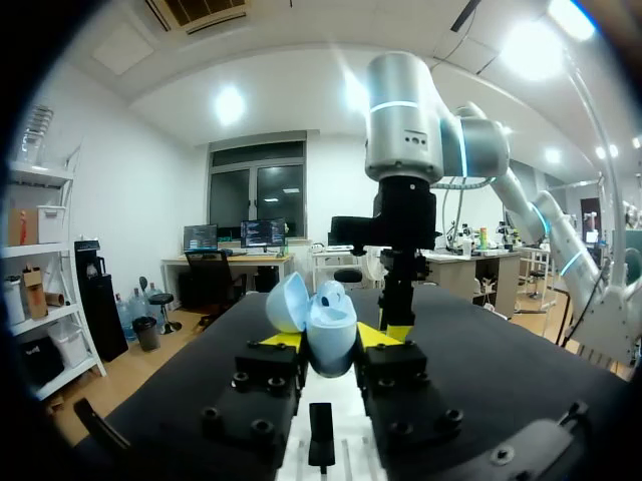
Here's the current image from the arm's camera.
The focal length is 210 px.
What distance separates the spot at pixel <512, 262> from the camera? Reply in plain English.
Looking through the camera, the spot at pixel <512, 262> is about 147.4 centimeters away.
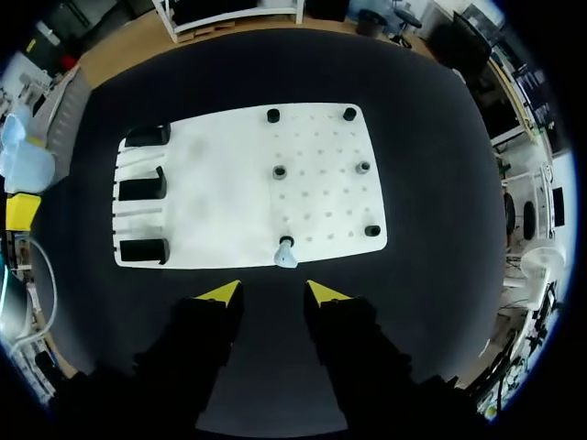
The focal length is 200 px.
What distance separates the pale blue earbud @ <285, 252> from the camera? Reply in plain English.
Looking through the camera, the pale blue earbud @ <285, 252> is about 13.9 centimeters away.
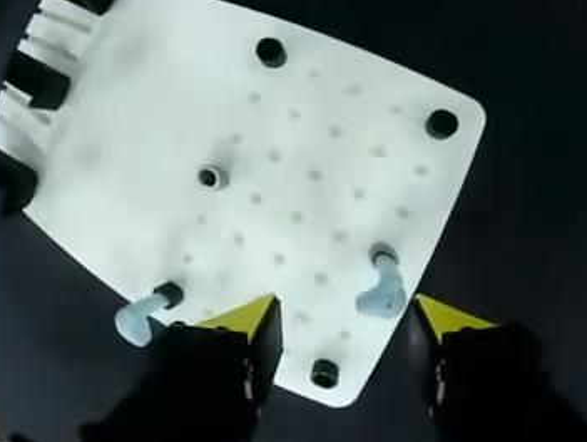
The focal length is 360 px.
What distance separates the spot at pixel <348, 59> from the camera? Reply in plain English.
Looking through the camera, the spot at pixel <348, 59> is about 14.5 centimeters away.
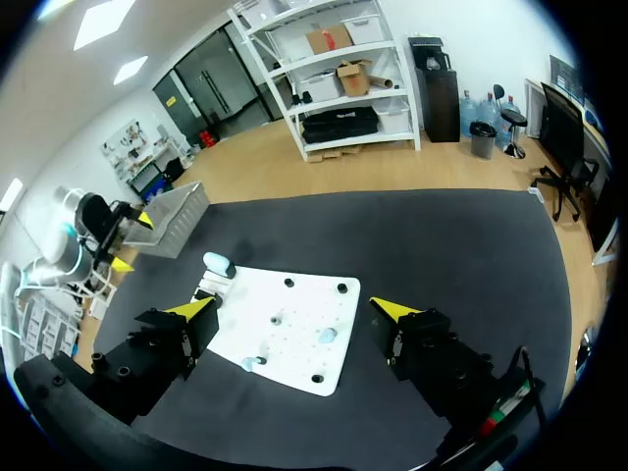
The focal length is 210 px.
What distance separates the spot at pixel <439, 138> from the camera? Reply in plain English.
Looking through the camera, the spot at pixel <439, 138> is about 152.2 centimeters away.
